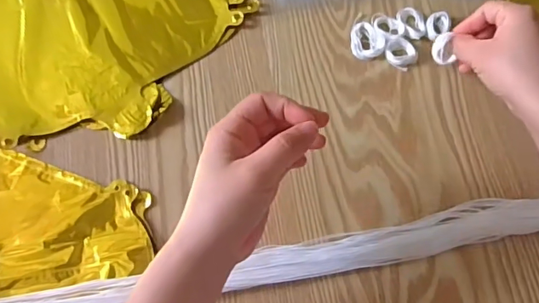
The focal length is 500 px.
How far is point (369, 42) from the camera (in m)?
0.459
